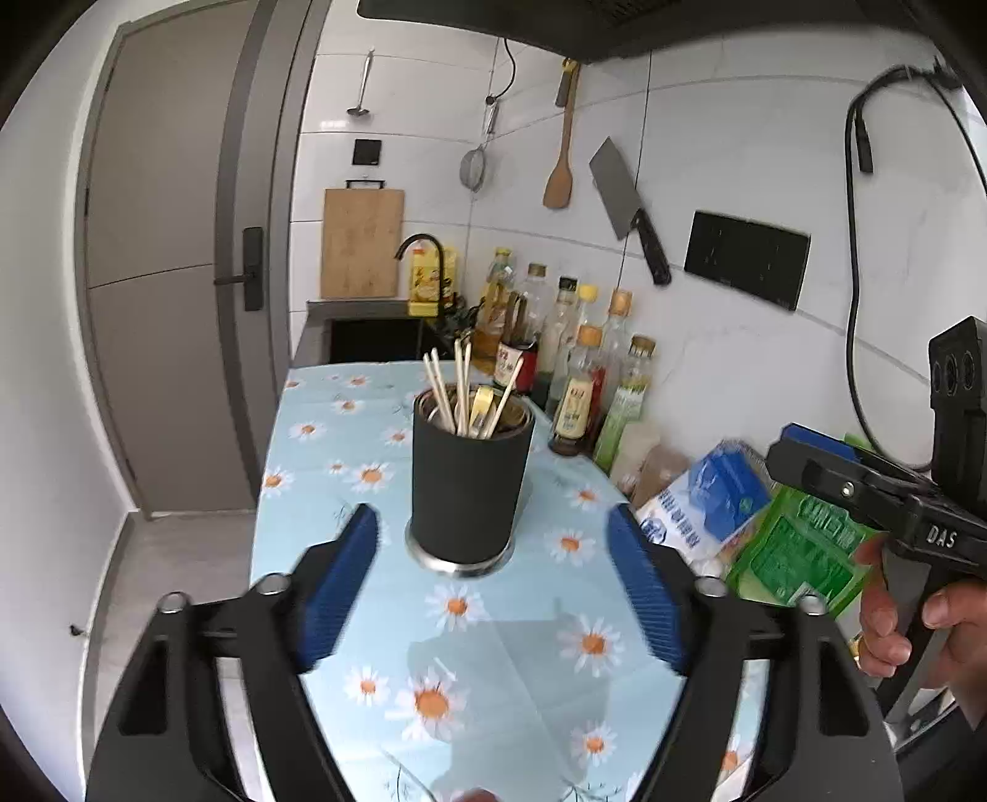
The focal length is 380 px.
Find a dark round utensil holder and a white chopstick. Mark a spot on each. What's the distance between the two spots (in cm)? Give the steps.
Dark round utensil holder: at (464, 480), depth ≈ 30.6 cm
White chopstick: at (498, 413), depth ≈ 36.5 cm
Difference across the image ≈ 6.1 cm
Depth difference = 36.5 − 30.6 = 5.9 cm
Straight-line distance = √(difference across the image² + depth difference²) = √(6.1² + 5.9²) = 8.5 cm
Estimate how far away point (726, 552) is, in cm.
35.1
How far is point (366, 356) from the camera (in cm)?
117.4
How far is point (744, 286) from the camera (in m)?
0.356
